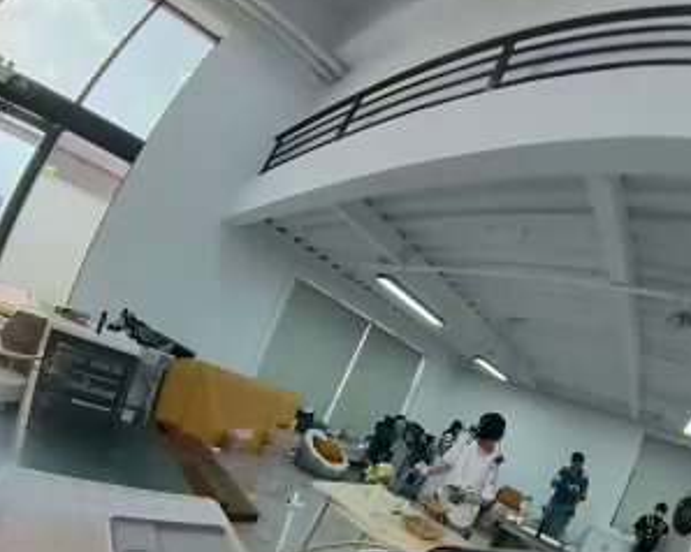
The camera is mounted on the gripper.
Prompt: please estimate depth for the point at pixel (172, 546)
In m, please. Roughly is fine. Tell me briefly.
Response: Roughly 0.6 metres.

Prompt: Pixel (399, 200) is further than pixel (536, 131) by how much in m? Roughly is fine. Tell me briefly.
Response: Roughly 1.4 metres.

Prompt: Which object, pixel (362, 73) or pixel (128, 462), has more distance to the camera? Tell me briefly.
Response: Pixel (362, 73).

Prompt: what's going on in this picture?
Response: it's a tilted view of a big white workshop-like room with a balcony above, tall windows on the left, and a few people around tables in the lower right.

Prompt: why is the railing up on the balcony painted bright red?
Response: the balcony railing isn't red, it's black.

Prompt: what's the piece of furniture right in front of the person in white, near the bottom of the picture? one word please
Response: table

